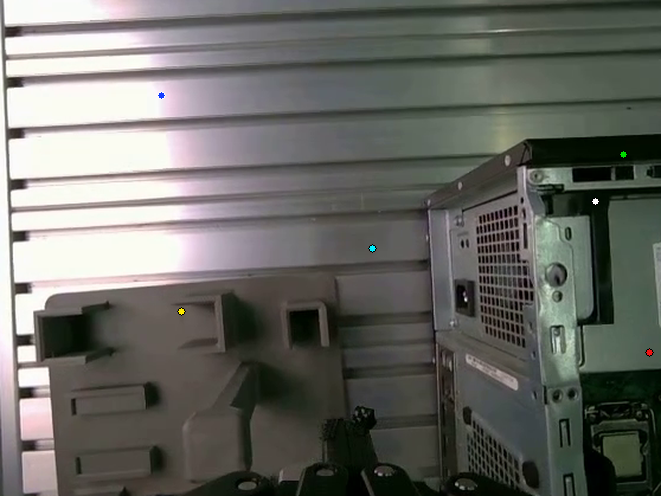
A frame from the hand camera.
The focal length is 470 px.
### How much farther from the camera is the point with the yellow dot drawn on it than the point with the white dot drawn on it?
14.4 centimetres

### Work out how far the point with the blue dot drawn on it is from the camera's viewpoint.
35.7 centimetres

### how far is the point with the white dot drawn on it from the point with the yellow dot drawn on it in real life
27.2 centimetres

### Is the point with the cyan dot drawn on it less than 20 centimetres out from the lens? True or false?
false

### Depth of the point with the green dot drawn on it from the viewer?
20.0 centimetres

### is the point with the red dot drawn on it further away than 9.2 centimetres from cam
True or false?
true

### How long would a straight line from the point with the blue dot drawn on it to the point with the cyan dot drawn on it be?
20.0 centimetres

